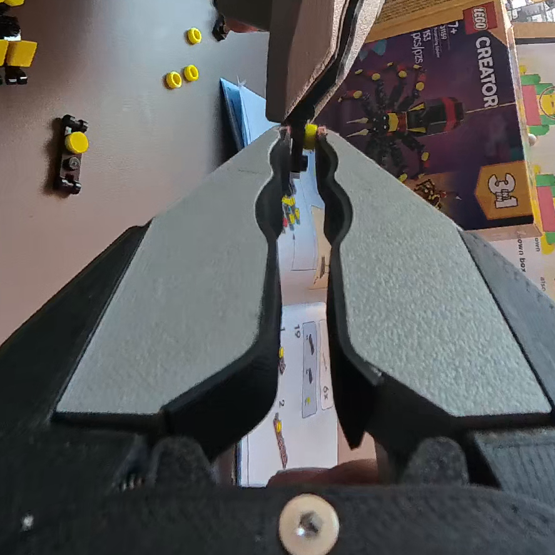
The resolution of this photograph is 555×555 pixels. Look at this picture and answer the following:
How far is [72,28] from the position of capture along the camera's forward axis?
0.19 m

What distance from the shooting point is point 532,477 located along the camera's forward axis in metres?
0.06

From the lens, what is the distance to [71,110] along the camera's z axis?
187 mm

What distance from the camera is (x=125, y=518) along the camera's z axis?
5.7 cm

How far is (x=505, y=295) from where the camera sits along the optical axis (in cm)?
8.2

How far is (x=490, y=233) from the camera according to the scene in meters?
0.30

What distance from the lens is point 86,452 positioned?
6.7 centimetres

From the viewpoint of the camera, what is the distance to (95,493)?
63 mm
